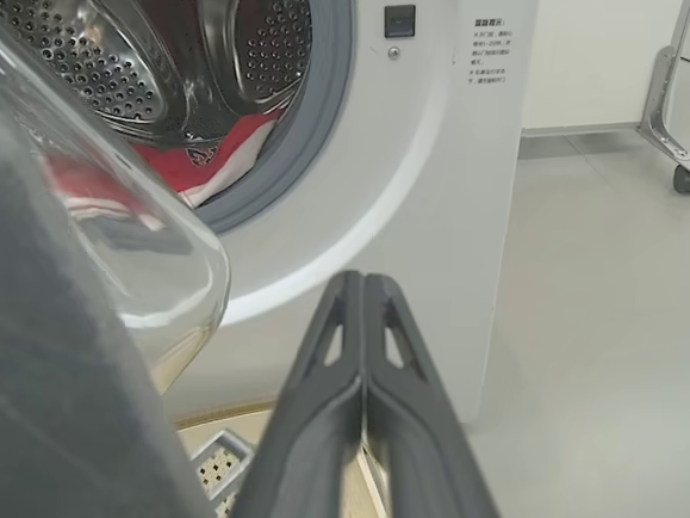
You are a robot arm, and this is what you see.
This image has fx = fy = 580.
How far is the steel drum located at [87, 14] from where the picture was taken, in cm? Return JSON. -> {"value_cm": 62.5}
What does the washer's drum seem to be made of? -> Shiny perforated metal
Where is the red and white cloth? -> In the washing machine drum
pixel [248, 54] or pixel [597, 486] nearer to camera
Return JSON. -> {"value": "pixel [597, 486]"}
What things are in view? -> Washing machine, cloth, gripper, open washer door, floor, caster wheel
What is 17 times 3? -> 17 times 3 is 51.
